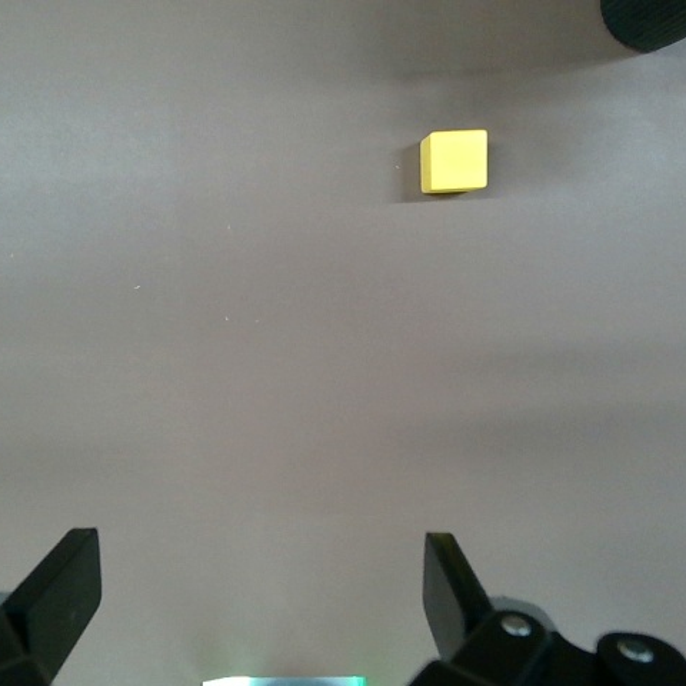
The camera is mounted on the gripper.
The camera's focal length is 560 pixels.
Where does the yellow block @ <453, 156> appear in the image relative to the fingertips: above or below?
above
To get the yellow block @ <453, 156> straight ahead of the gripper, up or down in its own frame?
up
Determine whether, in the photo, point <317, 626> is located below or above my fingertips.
below
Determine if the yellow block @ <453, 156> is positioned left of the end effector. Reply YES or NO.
NO
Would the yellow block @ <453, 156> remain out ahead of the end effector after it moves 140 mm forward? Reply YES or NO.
YES
